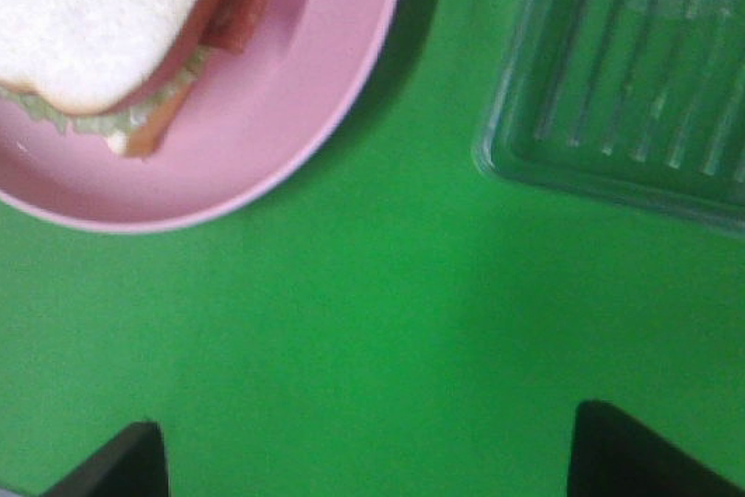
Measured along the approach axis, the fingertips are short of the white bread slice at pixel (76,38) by 15.0 cm.
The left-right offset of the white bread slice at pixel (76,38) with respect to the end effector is 9.0 cm to the left.
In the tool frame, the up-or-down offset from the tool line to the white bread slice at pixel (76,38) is 6.3 cm up.
